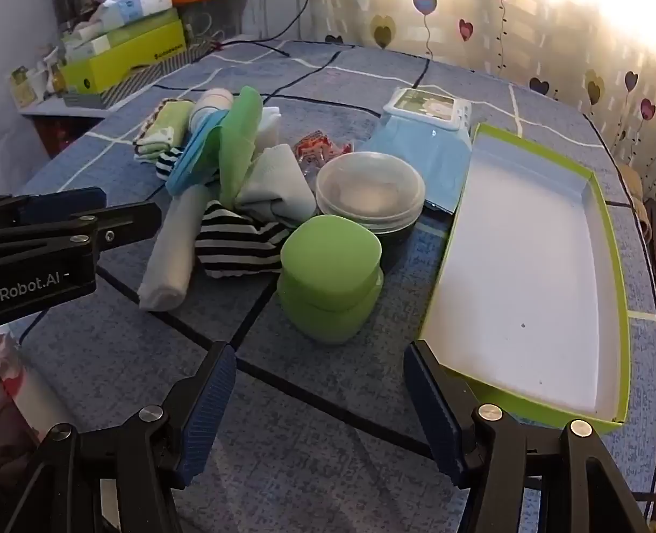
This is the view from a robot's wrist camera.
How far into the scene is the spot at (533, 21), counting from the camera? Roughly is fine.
42 centimeters.
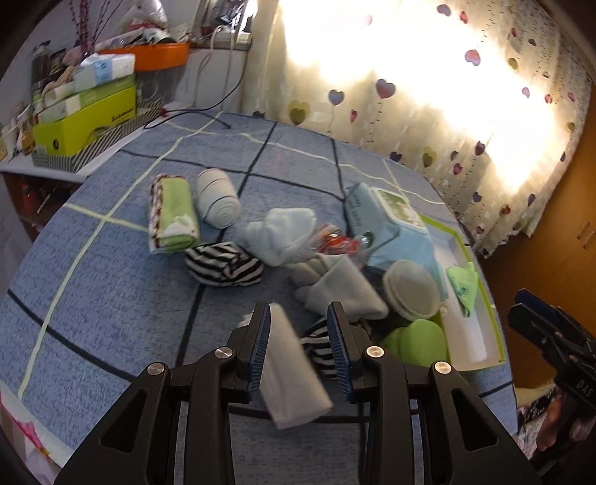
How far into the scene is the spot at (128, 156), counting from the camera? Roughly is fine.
30 centimeters.
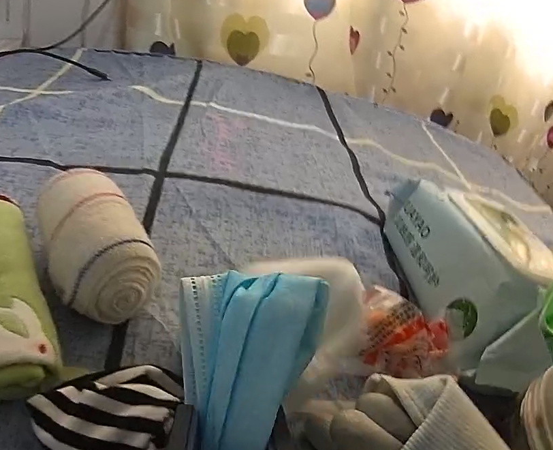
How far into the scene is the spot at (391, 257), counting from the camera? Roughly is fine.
28 centimeters.
